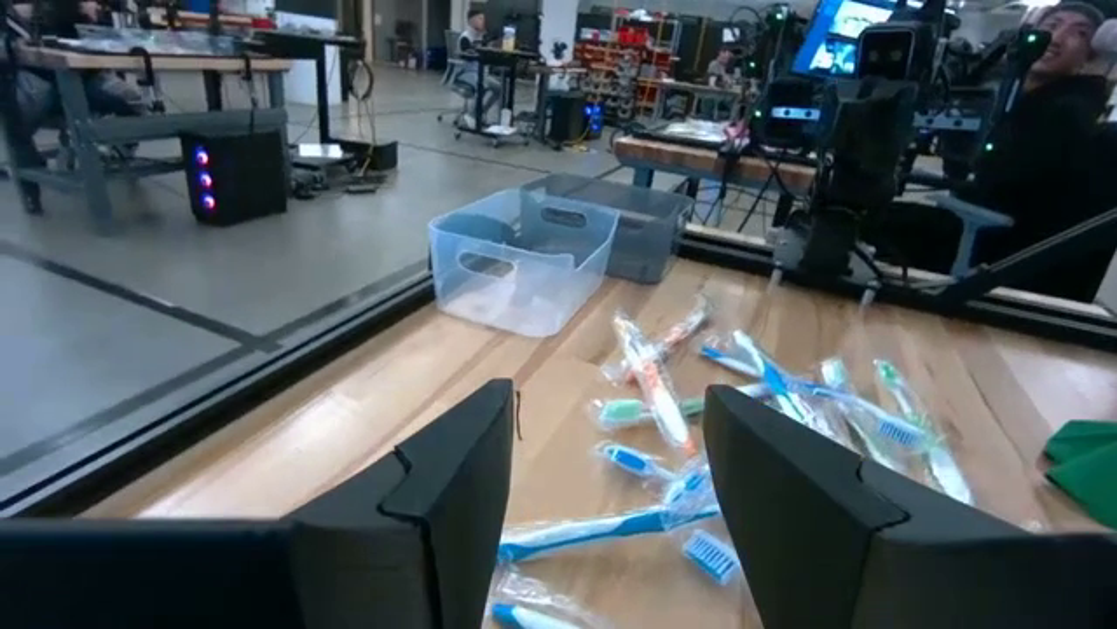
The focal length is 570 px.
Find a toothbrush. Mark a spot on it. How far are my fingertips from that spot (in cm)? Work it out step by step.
Where the fingertips would meet: pixel (614, 419), depth ≈ 11.0 cm
Toothbrush: pixel (707, 551), depth ≈ 29.1 cm
Forward = object depth - fingertip depth = 29.1 - 11.0 = 18.1 cm
Right of the fingertips ≈ 6.5 cm
Down from the fingertips ≈ 10.0 cm
Distance = sqrt(forward^2 + right^2 + down^2) = sqrt(18.1^2 + 6.5^2 + 10.0^2) = 21.7 cm
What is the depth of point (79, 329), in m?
2.04
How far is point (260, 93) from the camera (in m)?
3.45
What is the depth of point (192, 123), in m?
3.01
